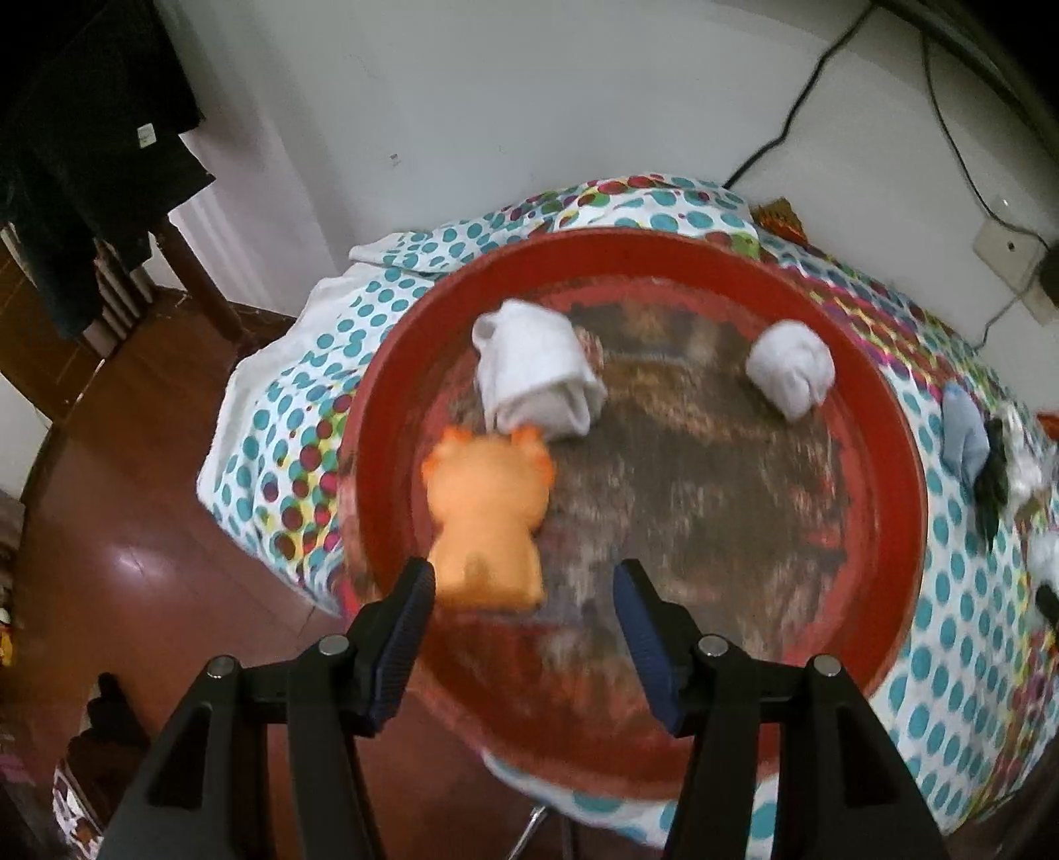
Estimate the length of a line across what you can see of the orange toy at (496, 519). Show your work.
True size ≈ 4.6 cm
Edges: (432, 519), (543, 519)
Size in the image = 543 - 432 = 111 px
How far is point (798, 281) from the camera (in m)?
0.27
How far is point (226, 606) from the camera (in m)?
0.73
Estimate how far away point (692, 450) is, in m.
0.21
